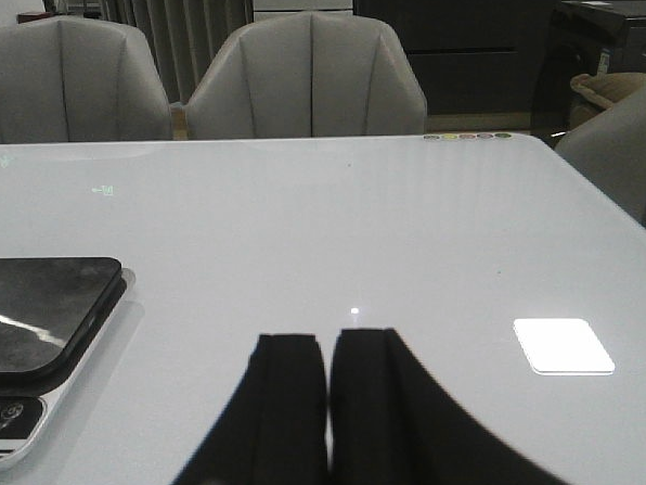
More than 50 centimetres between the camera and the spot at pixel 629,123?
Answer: Yes.
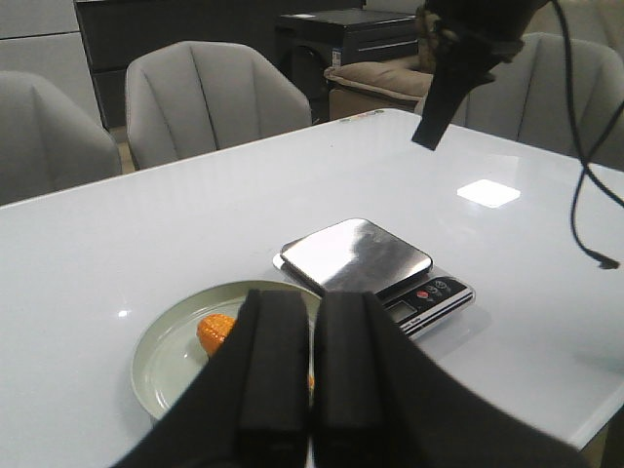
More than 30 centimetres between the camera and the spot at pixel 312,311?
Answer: Yes.
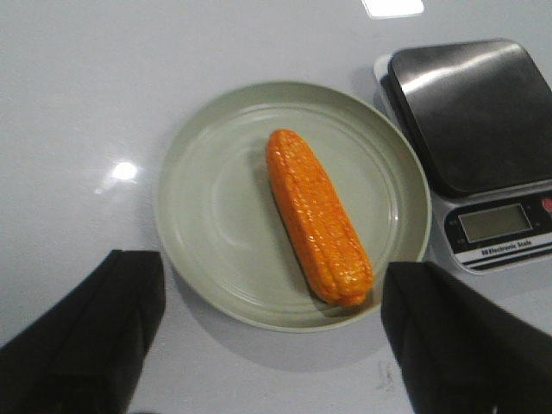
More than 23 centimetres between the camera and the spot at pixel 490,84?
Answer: Yes.
